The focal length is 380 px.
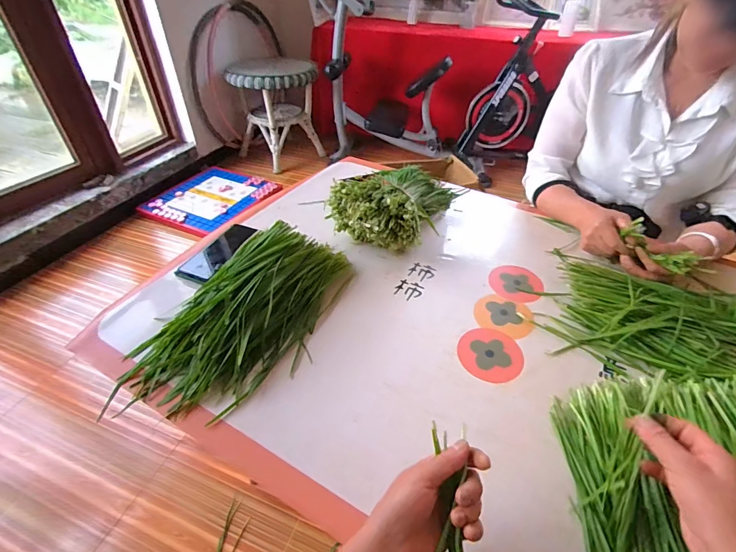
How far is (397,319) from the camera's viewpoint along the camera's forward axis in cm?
60.6

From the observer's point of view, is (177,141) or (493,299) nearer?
(493,299)

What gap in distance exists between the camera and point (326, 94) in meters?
2.421

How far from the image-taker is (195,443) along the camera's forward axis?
1152 millimetres

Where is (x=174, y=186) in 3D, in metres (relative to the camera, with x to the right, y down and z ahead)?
(-1.106, -0.510, 2.147)

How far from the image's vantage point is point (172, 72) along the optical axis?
2177 millimetres

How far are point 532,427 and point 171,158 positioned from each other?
240.4cm

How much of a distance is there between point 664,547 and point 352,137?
260.5 centimetres

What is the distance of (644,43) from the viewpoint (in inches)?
29.07

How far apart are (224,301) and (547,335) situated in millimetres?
496

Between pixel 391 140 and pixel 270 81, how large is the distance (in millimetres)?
815

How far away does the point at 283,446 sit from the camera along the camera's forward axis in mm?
470

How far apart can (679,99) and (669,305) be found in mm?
427

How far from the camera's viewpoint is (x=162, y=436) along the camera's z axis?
3.736 feet

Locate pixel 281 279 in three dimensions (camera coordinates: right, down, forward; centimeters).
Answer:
(-13.7, 0.6, 59.5)

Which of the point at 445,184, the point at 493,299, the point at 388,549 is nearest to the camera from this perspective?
the point at 388,549

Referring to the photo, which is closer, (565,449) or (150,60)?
(565,449)

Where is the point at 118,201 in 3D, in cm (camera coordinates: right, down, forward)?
(-126.5, -37.6, 190.5)

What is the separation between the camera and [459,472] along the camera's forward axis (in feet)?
1.142

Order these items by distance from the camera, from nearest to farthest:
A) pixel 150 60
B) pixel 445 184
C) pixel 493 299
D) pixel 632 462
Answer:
pixel 632 462, pixel 493 299, pixel 445 184, pixel 150 60

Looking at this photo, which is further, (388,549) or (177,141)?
(177,141)

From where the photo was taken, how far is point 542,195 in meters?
0.857

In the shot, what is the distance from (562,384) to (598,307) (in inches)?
6.62
